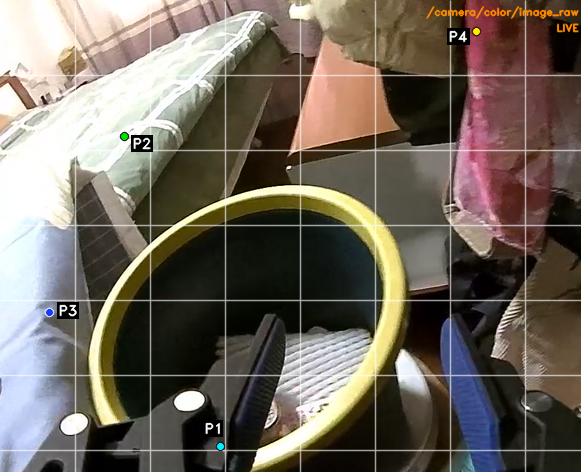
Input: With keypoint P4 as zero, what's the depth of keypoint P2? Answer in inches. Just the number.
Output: 35.4
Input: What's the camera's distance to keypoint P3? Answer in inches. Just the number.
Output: 10.0
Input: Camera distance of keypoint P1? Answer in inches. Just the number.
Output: 2.8
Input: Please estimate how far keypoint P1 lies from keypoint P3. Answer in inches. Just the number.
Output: 9.8
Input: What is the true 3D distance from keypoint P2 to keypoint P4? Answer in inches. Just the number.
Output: 42.1
